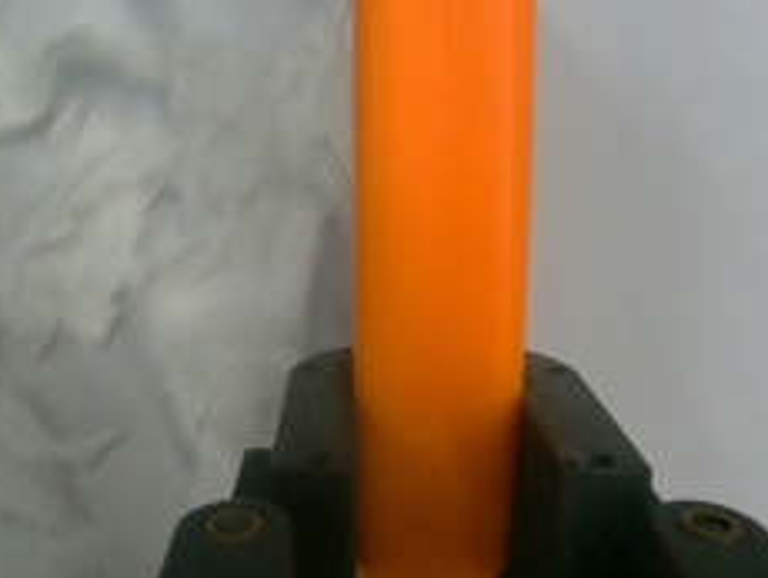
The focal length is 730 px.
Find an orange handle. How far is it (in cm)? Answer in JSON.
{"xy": [445, 21], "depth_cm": 8.1}
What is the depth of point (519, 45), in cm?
8.3
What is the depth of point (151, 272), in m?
0.175
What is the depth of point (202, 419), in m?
0.174
